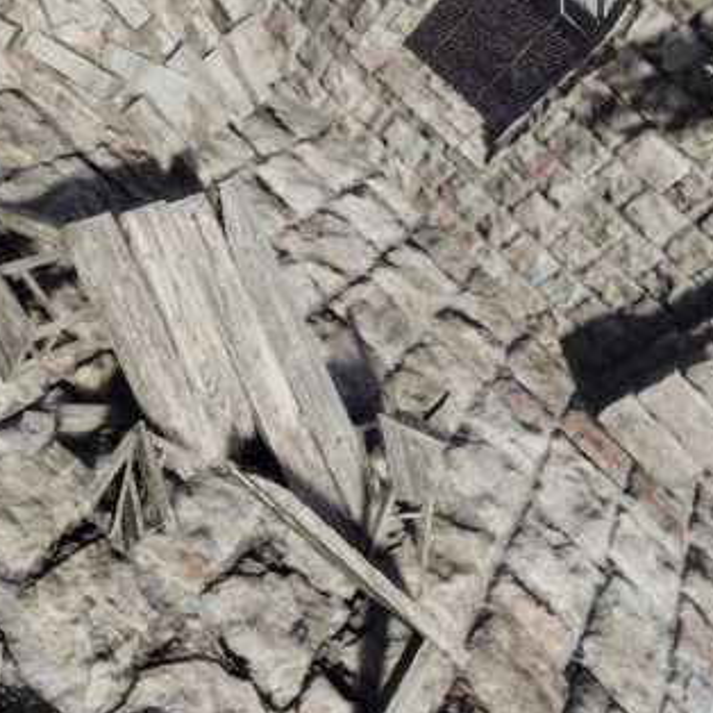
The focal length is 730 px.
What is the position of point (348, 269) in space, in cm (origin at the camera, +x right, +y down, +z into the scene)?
(-12, -92, 747)

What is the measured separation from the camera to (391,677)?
5.09 meters

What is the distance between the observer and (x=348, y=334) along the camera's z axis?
6.92 meters

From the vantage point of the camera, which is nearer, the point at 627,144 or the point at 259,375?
the point at 259,375

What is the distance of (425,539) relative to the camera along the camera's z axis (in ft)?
19.6

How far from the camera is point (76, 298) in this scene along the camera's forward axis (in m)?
5.22

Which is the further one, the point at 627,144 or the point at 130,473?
the point at 627,144

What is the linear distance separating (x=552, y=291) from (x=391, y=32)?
3.50m

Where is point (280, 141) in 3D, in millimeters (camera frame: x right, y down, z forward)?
(-882, -2465, 8040)

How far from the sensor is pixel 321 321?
678 centimetres

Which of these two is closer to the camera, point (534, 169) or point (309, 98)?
point (534, 169)

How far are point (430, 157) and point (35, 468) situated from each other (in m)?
5.94

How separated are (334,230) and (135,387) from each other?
142 inches

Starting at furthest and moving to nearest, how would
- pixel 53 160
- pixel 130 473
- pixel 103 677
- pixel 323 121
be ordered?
pixel 323 121
pixel 53 160
pixel 130 473
pixel 103 677

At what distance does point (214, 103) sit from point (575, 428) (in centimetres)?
507

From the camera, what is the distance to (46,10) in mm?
5946

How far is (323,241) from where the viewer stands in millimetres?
7459

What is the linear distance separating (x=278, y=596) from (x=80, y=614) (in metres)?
1.36

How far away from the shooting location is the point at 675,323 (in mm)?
8472

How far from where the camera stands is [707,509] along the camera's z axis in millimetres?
9015

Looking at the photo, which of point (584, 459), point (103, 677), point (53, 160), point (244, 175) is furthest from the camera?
point (584, 459)

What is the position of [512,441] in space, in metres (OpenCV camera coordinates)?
(1.40, 0.75, 7.53)

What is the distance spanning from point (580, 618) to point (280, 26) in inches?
274
